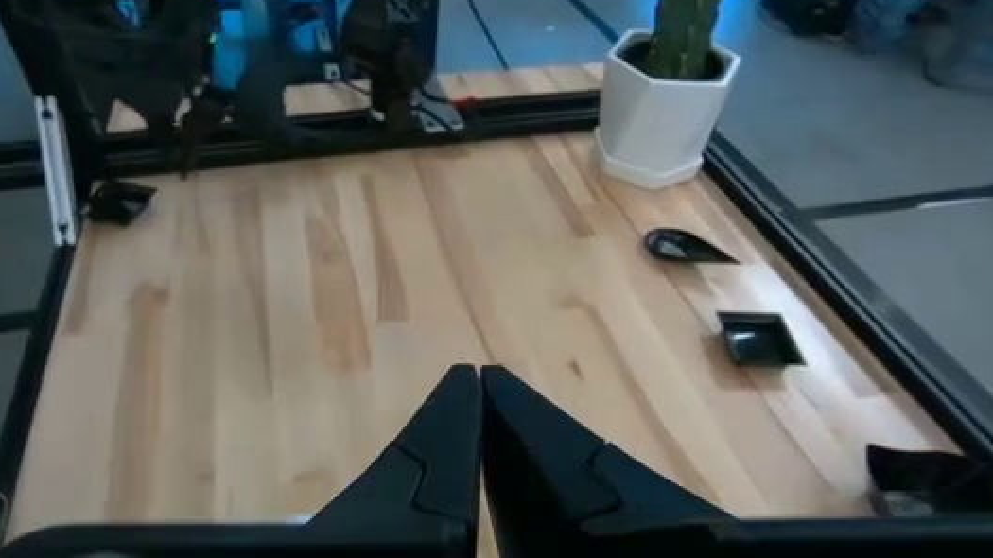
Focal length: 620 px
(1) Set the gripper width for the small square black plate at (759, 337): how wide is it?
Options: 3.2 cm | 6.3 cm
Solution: 6.3 cm
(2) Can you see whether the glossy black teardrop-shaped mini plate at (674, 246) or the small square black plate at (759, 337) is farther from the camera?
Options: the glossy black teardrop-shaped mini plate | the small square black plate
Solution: the glossy black teardrop-shaped mini plate
